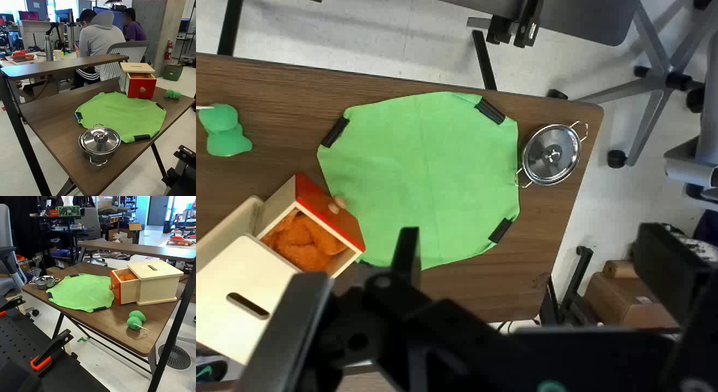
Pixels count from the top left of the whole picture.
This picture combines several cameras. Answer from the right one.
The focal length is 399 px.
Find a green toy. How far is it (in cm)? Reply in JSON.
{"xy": [223, 131], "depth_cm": 48.6}
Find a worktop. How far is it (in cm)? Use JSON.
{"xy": [288, 82], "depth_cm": 50.3}
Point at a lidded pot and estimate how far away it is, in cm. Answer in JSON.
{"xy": [551, 154], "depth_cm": 66.1}
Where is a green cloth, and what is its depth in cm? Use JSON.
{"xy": [424, 180], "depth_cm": 61.1}
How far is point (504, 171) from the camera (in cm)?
64.8
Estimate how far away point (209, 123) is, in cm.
47.3
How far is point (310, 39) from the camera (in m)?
1.131
